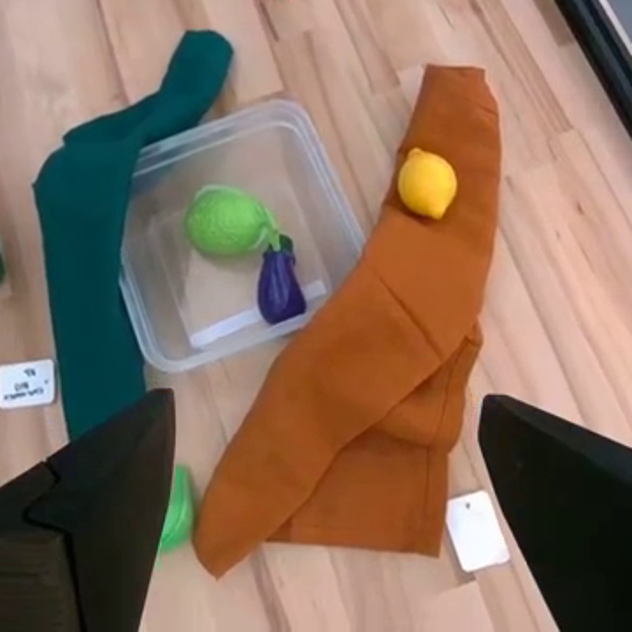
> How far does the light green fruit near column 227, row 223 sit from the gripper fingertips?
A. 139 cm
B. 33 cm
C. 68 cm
B.
